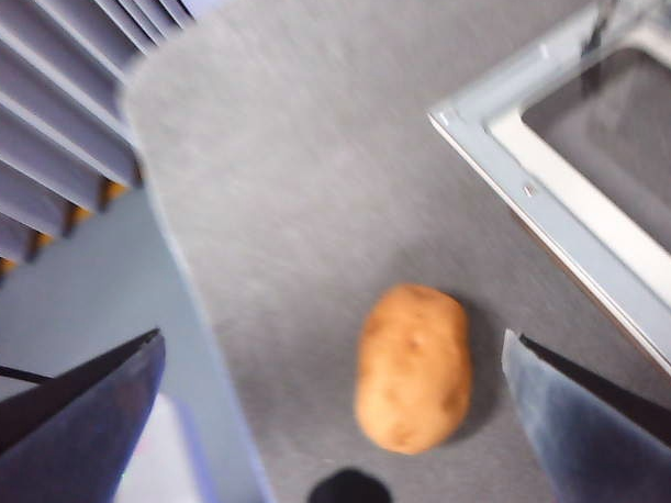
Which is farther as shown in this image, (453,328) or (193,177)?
(193,177)

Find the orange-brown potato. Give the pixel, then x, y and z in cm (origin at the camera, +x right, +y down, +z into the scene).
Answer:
(414, 366), at (4.1, 5.9, 25.6)

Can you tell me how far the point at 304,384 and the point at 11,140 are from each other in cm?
113.8

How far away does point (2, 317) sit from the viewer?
148.9 cm

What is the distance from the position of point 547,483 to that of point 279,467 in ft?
0.519

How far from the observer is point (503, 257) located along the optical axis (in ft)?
1.036

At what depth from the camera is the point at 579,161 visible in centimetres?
32.2

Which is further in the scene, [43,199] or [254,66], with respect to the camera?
[43,199]

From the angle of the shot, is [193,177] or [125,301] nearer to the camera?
[193,177]

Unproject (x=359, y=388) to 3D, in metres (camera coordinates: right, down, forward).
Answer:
(0.013, 0.075, 0.271)

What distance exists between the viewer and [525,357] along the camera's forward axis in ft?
0.399

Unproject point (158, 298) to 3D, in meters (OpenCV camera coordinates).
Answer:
(-0.469, 0.124, 1.327)

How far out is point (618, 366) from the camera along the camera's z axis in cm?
27.2

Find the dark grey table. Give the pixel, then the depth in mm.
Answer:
[313, 171], 392 mm

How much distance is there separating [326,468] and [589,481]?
0.233 meters

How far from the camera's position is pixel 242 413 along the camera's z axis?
0.339m

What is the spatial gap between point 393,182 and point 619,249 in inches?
6.36

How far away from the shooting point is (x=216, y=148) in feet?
1.440

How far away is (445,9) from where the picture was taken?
0.407 meters
